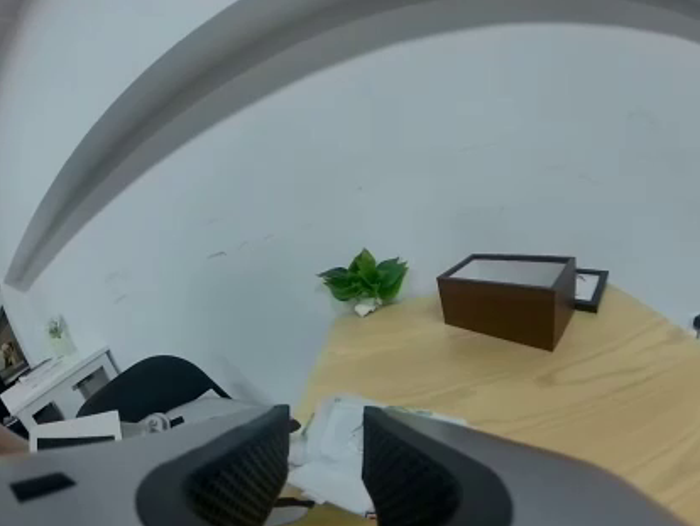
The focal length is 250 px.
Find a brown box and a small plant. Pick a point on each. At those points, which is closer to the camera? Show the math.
Brown box: pixel (508, 296), depth: about 33.2 cm
Small plant: pixel (364, 276), depth: about 58.9 cm
Comparison: 33.2 < 58.9
Closer: brown box
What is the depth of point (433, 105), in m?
0.48
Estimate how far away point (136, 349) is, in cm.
103.9
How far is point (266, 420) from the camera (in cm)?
9.2
